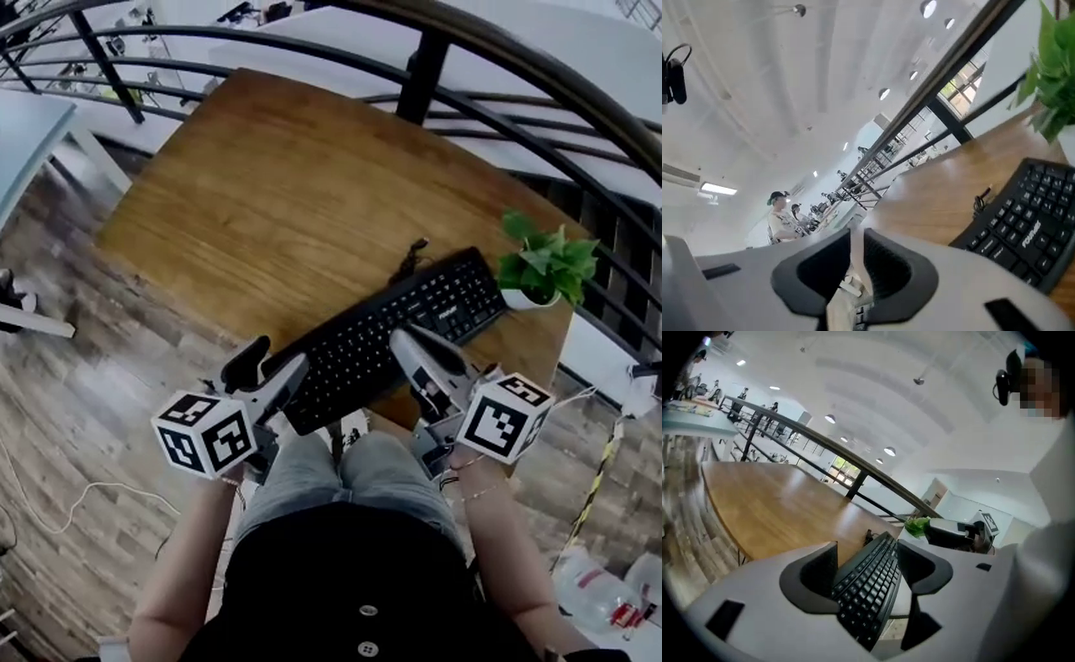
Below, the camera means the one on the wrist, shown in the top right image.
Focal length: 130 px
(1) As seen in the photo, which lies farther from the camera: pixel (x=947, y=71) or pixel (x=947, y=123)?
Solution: pixel (x=947, y=123)
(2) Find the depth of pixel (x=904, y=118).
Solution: 646 millimetres
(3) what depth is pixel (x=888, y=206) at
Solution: 635 millimetres
